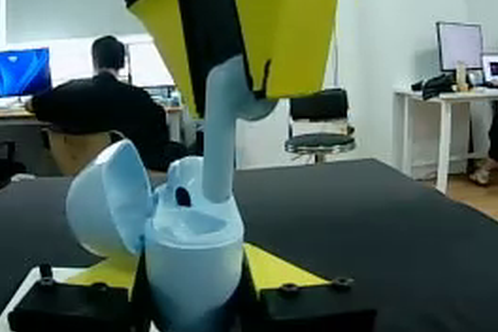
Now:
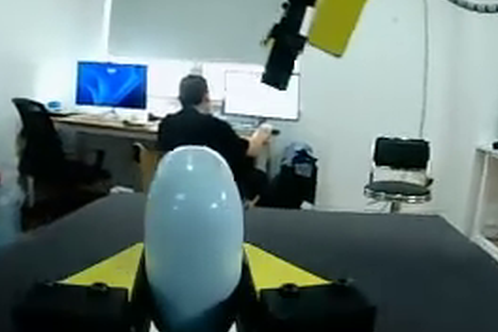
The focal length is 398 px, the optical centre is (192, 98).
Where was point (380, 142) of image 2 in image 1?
[294, 96]
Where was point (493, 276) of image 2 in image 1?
[455, 214]
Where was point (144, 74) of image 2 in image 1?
[46, 57]
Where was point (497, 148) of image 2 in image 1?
[416, 89]
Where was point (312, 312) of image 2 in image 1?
on the gripper
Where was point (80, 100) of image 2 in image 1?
out of view
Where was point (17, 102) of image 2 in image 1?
out of view
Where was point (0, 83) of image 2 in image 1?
out of view
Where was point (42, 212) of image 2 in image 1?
out of view
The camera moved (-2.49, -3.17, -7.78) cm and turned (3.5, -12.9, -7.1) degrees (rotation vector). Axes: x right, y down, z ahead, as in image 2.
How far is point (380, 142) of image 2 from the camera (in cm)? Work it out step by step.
Match in image 1: (294, 96)
Lens distortion: too large to triangulate
Estimated depth ≈ 196.3 cm
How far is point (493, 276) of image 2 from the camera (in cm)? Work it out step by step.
Match in image 1: (455, 214)
Lens distortion: too large to triangulate
Estimated depth ≈ 37.3 cm
